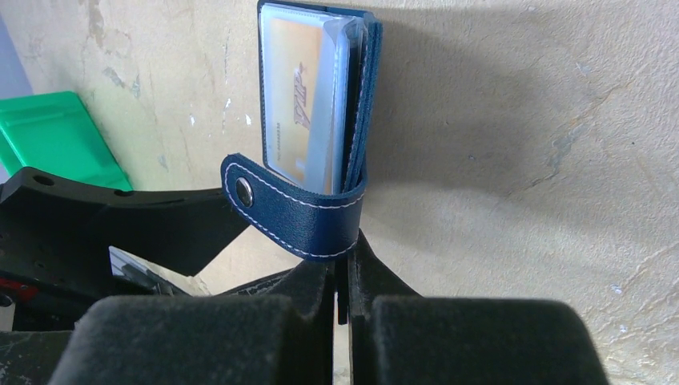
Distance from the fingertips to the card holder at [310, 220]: 6 cm.
